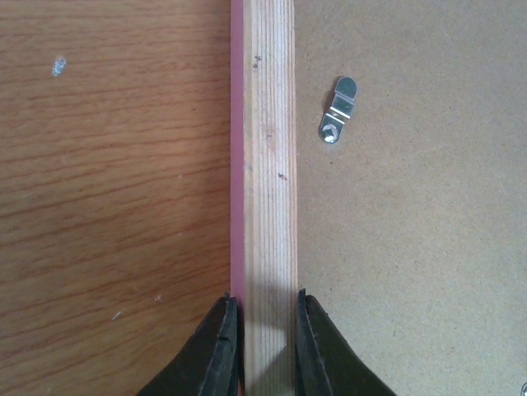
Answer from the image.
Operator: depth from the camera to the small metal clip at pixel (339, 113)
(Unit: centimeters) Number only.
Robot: 10.7
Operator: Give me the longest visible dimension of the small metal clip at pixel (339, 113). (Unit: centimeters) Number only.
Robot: 2.4
